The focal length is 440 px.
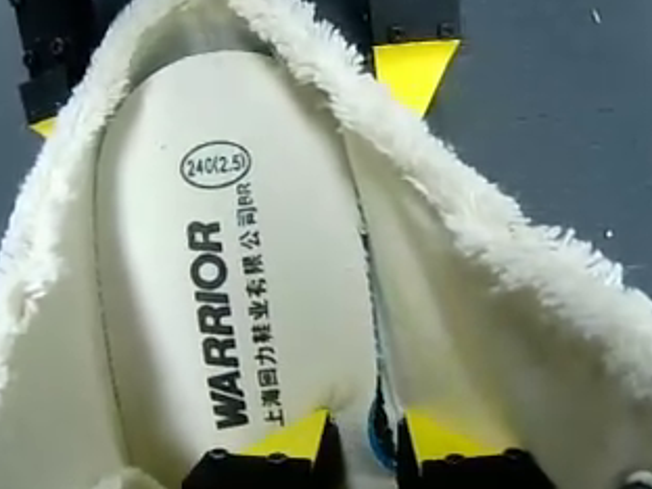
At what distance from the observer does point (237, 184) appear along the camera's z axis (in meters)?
0.10

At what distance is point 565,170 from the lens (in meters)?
0.12

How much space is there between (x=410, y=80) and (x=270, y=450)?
0.09m

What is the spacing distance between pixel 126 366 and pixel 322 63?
0.277 ft

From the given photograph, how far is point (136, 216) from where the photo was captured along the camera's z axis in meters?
0.11

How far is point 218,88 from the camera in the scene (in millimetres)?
108

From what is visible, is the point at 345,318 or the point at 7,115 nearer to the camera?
the point at 345,318

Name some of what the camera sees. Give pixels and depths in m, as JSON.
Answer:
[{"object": "insole", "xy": [220, 247], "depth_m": 0.108}]

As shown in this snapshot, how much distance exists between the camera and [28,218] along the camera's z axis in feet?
0.23

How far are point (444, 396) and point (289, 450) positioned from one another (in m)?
0.04

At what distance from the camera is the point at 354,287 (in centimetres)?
10.7

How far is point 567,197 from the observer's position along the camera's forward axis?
118mm

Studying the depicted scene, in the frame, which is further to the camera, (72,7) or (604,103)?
(604,103)

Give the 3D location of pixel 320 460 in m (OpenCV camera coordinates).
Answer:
(-0.002, 0.046, 0.087)

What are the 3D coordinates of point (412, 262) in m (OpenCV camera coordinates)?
(0.019, 0.004, 0.095)

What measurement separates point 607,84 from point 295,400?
5.46 inches

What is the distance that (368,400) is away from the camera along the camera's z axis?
10.5 cm

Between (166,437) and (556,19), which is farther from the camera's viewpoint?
(556,19)
